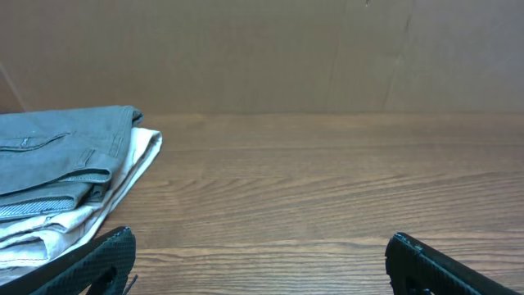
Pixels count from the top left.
Prompt: I need the approach-axis distance from the fingertips to the fabric at (64, 146).
1) 217 mm 2) 66 mm 3) 36 mm 4) 120 mm
Response: 1

Prompt: Align with the fabric at (64, 146): left or right?
1) left 2) right
Response: 1

